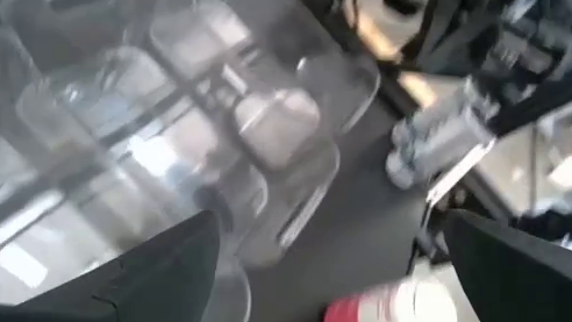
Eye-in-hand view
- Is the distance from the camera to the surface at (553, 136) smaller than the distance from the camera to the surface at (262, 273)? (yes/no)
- No.
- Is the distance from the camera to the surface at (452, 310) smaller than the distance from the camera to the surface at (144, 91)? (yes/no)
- Yes.
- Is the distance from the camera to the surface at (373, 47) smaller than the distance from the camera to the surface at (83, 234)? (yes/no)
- No.
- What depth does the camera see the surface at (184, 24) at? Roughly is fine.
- 457 millimetres.
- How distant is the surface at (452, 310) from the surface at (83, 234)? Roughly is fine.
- 316 millimetres.
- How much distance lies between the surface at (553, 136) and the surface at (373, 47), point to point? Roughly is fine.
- 4372 millimetres.
